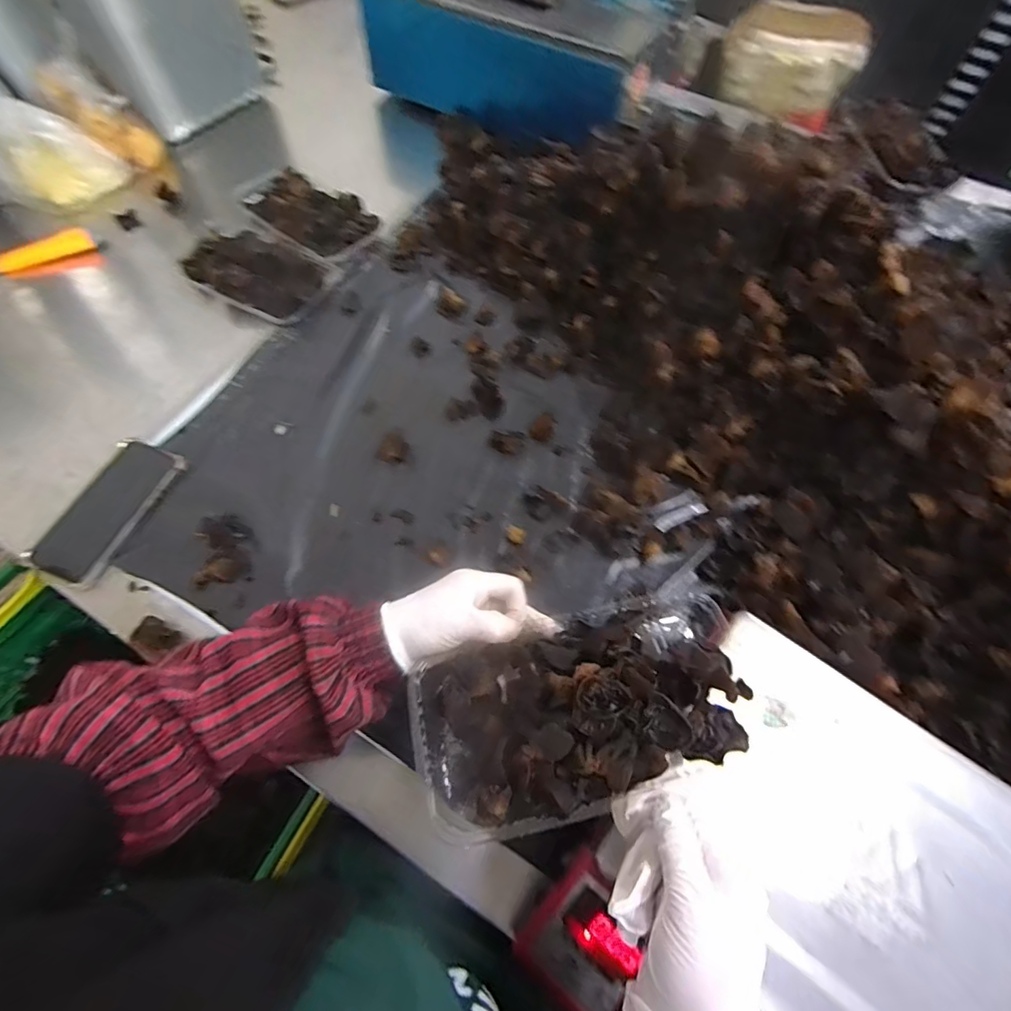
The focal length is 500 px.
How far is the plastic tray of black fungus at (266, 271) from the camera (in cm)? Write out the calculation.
Edges: (194, 246), (318, 300)
Real size across the line of sight ~ 18.5 cm
Size in the image = sqrt((318 - 194)**2 + (300 - 246)**2) = 135 px
Depth = focal length * real size / size in the image = 500 * 18.5 / 135 = 68.5 cm
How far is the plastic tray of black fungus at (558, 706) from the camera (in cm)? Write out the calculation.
Edges: (419, 773), (740, 680)
Real size across the line of sight ~ 23.2 cm
Size in the image = sqrt((740 - 419)**2 + (773 - 680)**2) = 334 px
Depth = focal length * real size / size in the image = 500 * 23.2 / 334 = 34.7 cm
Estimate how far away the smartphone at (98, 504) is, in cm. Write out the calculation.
Edges: (160, 449), (52, 577)
Real size across the line of sight ~ 17.9 cm
Size in the image = sqrt((160 - 52)**2 + (577 - 449)**2) = 167 px
Depth = focal length * real size / size in the image = 500 * 17.9 / 167 = 53.6 cm
